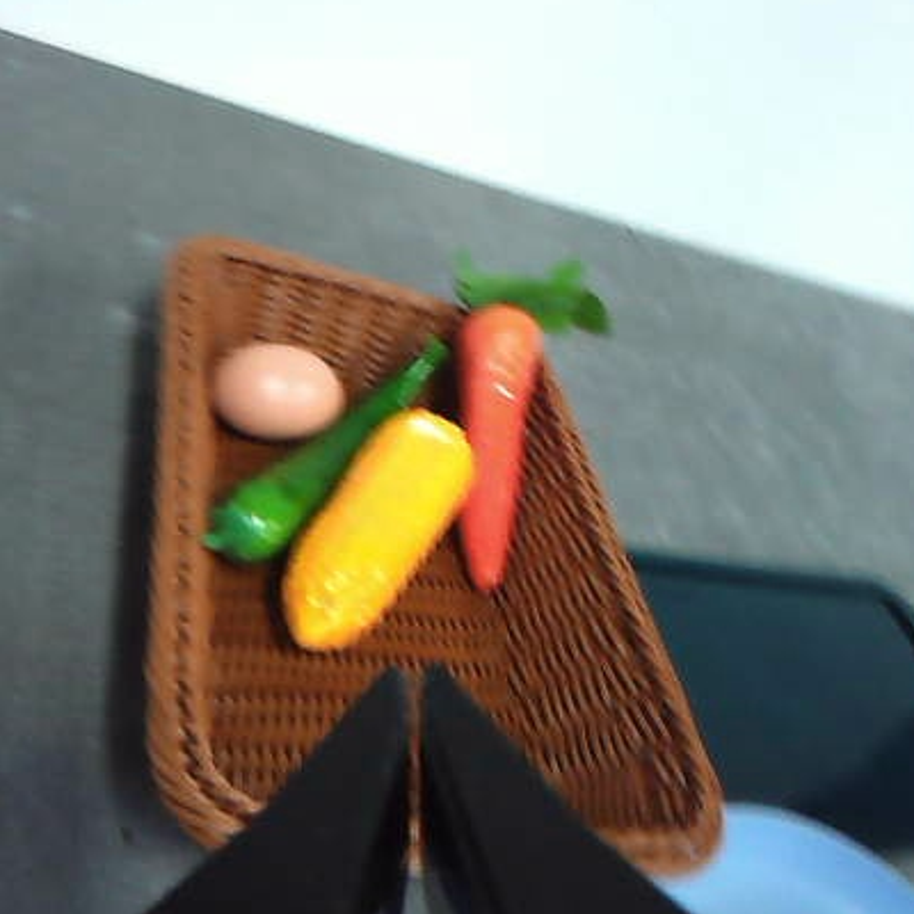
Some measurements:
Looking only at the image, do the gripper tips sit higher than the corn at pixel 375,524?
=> nope
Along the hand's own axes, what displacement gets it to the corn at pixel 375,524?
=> left by 16 millimetres / down by 96 millimetres / forward by 255 millimetres
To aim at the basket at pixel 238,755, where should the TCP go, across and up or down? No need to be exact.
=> left by 61 millimetres / down by 151 millimetres
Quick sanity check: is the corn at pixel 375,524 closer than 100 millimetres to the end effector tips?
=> nope
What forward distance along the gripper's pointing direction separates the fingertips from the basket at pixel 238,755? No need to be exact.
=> 188 millimetres
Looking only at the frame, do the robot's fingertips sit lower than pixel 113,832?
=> nope
